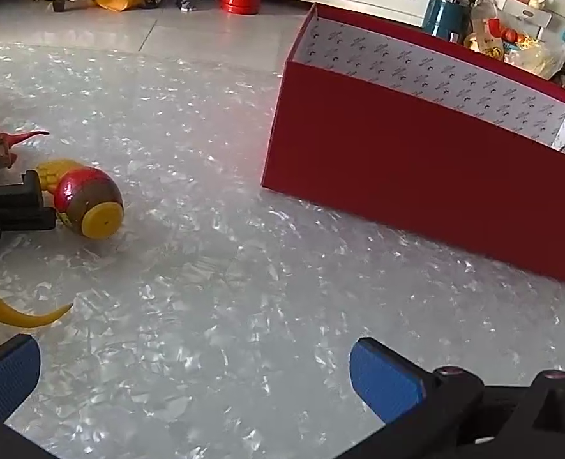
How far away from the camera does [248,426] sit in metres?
0.23

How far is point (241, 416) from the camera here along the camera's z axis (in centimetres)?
23.4

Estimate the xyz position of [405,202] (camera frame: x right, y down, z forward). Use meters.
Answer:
(0.093, -0.020, 0.351)

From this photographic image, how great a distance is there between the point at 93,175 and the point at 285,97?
136 millimetres

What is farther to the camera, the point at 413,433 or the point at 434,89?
the point at 434,89

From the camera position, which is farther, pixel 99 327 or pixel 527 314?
pixel 527 314

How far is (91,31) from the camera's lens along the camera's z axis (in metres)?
1.54

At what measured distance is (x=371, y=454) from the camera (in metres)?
0.07

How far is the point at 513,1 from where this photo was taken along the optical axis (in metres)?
1.92

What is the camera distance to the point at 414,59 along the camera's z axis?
0.45 m

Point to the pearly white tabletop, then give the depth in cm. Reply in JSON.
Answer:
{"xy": [198, 258], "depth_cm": 30.8}

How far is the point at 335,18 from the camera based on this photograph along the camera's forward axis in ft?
1.43

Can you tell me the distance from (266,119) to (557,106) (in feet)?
1.01

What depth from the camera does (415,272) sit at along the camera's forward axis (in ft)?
1.11

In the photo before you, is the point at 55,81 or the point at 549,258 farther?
the point at 55,81

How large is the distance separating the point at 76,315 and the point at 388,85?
367 mm

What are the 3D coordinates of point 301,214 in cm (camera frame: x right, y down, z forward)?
(1.4, -1.2, 36.1)

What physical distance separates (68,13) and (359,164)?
1820 mm
